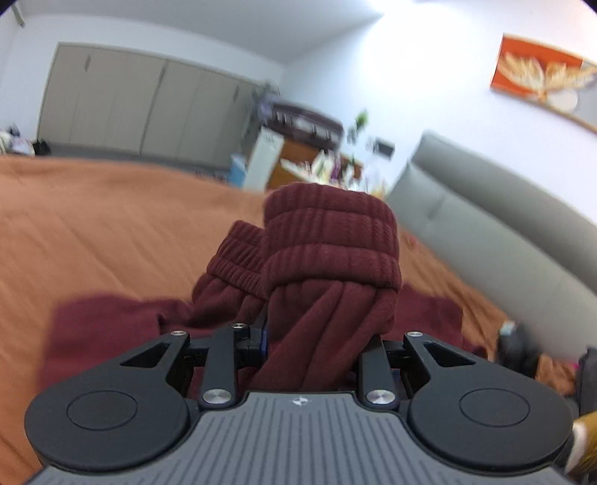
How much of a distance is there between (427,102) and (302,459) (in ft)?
5.743

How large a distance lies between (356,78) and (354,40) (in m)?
0.466

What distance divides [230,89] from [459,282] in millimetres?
2906

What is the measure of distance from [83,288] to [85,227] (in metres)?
0.160

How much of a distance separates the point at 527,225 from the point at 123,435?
121.4 cm

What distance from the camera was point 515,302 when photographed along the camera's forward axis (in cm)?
76.0

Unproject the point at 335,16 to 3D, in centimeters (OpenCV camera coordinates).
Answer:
(30.6, -200.9, 178.2)

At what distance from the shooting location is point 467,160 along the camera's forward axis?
107.4cm

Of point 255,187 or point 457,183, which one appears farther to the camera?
point 255,187

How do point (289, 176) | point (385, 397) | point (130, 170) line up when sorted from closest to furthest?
1. point (385, 397)
2. point (130, 170)
3. point (289, 176)

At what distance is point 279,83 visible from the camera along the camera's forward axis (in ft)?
9.177

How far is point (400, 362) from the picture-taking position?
91mm

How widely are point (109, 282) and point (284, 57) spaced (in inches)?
121.74

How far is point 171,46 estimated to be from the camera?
206.9 cm

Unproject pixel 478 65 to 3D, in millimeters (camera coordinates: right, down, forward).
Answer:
(976, -1000, 1042)

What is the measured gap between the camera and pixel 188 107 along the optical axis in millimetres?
2523

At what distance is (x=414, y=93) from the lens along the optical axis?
142.0 centimetres

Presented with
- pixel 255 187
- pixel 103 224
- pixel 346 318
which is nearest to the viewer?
pixel 346 318

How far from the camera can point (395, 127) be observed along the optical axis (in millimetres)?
1544

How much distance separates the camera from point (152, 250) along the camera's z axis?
0.404 metres

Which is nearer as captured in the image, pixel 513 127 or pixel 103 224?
pixel 103 224

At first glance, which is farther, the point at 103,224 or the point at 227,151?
the point at 227,151

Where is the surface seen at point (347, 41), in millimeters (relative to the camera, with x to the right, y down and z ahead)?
(411, -1797, 1916)
